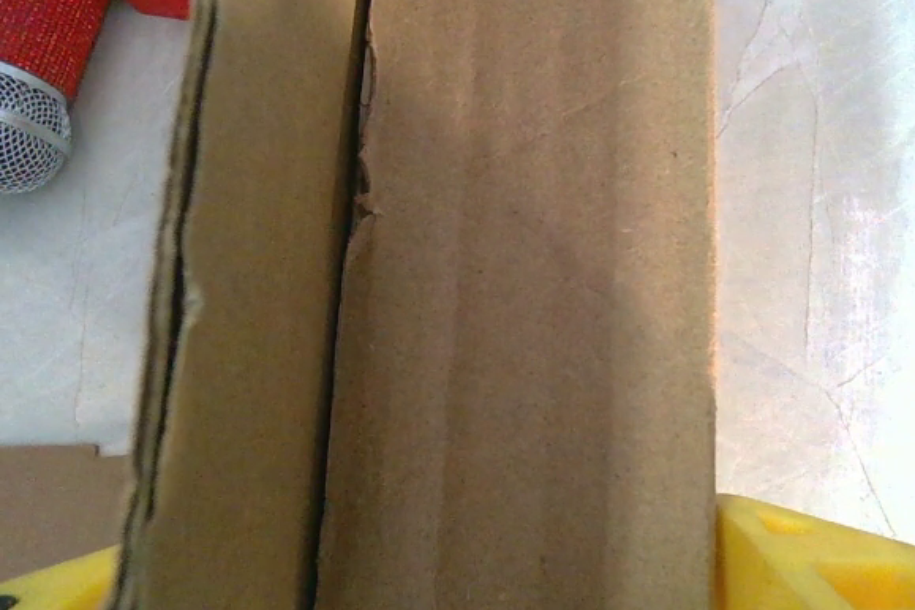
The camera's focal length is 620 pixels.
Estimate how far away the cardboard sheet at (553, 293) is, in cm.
8.1
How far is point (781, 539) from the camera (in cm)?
7.4
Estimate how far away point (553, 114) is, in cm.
8.3
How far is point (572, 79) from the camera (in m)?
0.084
